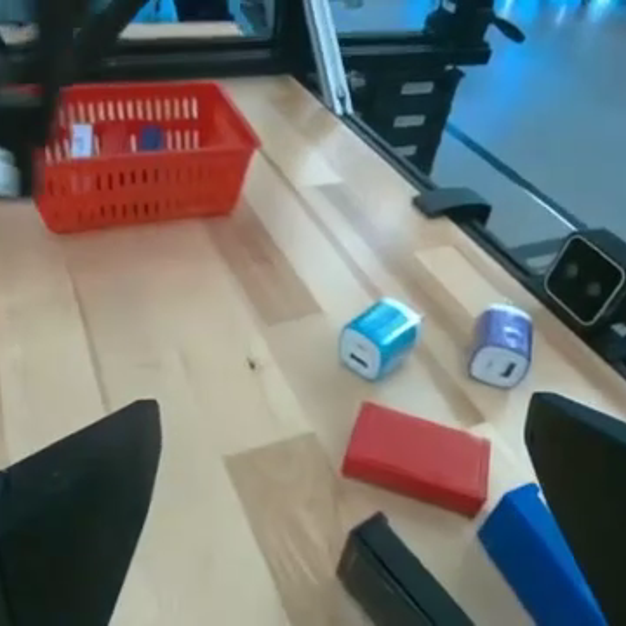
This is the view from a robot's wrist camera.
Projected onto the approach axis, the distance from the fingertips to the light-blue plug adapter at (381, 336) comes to 17.0 centimetres.
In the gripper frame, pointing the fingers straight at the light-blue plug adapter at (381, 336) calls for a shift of 3.1 centimetres right and 5.1 centimetres down.
